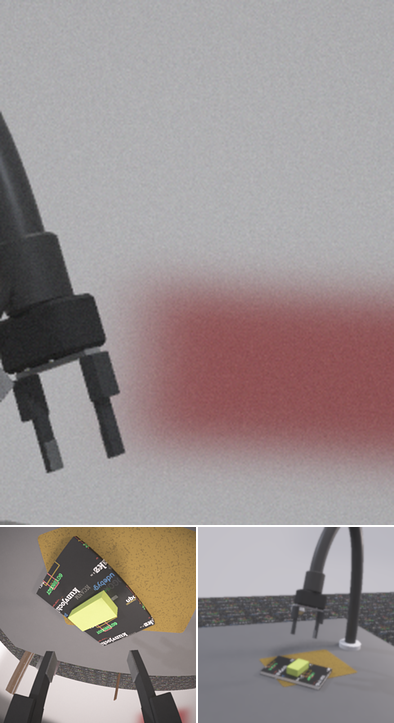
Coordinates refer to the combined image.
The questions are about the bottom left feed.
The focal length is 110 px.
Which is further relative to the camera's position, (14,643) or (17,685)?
(17,685)

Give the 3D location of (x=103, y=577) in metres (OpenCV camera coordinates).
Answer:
(0.009, -0.072, 0.162)

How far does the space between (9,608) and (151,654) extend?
1.562 feet

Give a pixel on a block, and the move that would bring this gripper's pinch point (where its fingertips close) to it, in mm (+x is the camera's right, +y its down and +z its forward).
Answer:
(94,611), offset (-1, -54, 74)

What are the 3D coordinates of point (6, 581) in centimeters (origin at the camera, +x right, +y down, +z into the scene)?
(-23.4, -11.4, 20.7)

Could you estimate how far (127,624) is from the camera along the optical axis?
22.2 cm

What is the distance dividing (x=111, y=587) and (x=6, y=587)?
0.907 ft

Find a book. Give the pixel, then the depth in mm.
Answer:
(86, 582), 173 mm

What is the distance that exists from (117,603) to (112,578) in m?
0.048

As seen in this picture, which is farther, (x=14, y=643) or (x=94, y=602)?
(x=14, y=643)

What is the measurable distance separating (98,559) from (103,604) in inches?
2.68

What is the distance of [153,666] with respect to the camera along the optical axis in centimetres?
36.0

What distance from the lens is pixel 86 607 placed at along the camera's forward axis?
0.590ft

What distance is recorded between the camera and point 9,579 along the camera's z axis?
0.663 feet

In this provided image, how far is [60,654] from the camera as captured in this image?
424 mm

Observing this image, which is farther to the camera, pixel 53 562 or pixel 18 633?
pixel 18 633

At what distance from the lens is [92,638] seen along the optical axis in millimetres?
302

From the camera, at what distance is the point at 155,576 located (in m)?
0.153

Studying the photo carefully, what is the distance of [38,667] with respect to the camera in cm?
213.6
